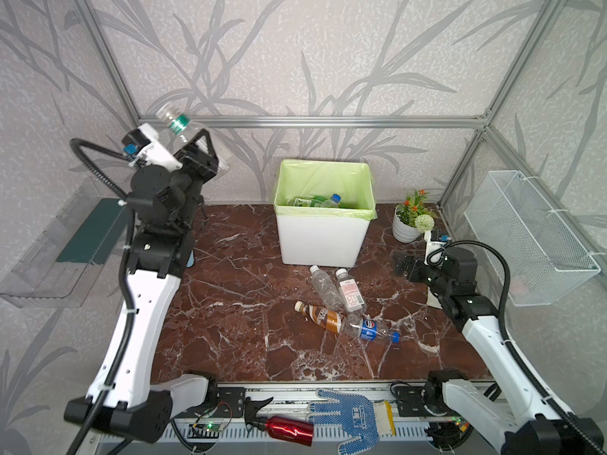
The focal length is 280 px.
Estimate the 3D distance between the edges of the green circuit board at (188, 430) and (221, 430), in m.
0.084
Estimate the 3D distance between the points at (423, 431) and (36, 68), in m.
1.254
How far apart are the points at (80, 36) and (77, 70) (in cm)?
9.6
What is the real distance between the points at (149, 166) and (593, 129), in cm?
95.1
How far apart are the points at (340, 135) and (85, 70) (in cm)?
79.2
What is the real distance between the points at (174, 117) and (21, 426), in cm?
70.8
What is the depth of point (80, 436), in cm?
34.1
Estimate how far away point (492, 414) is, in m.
0.516
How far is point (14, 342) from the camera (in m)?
0.565
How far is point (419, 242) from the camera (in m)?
1.103
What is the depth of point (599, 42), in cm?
63.8
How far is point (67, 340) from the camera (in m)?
0.696
